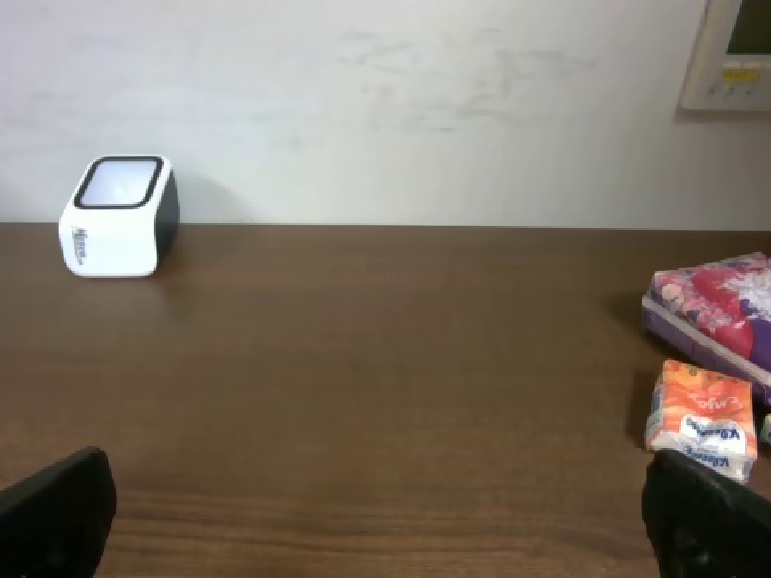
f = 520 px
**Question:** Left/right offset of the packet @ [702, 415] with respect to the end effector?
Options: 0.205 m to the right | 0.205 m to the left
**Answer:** 0.205 m to the right

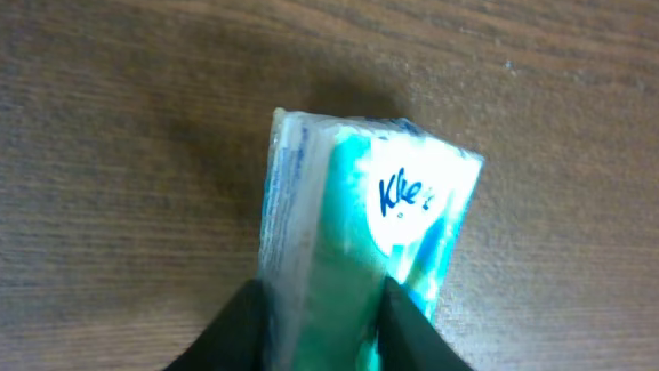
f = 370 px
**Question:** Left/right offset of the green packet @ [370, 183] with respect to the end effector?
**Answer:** 0.011 m to the right

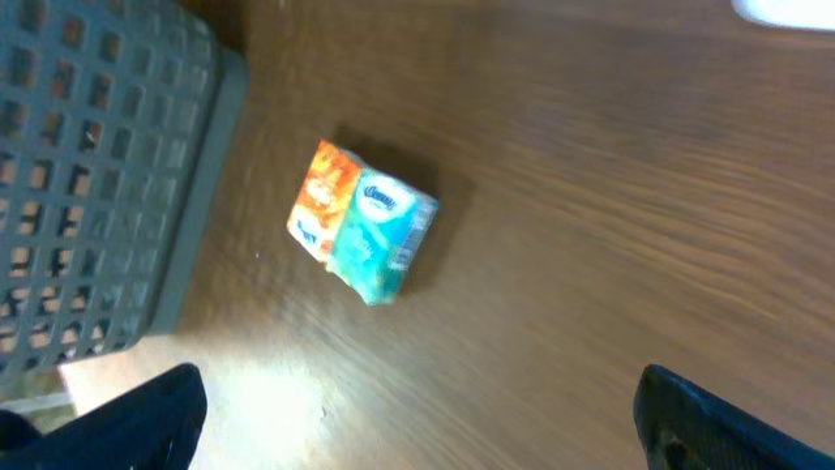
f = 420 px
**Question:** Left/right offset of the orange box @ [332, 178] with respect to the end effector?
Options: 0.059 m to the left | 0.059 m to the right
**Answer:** 0.059 m to the left

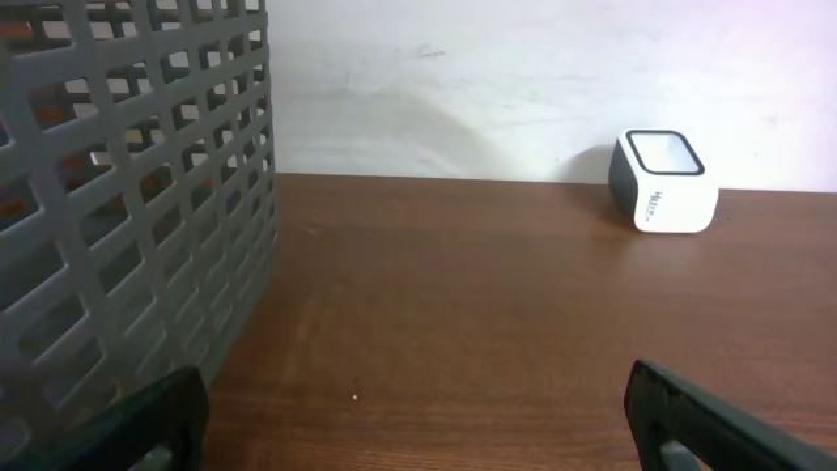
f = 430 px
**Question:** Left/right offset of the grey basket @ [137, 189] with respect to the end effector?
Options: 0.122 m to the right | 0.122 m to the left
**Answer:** 0.122 m to the left

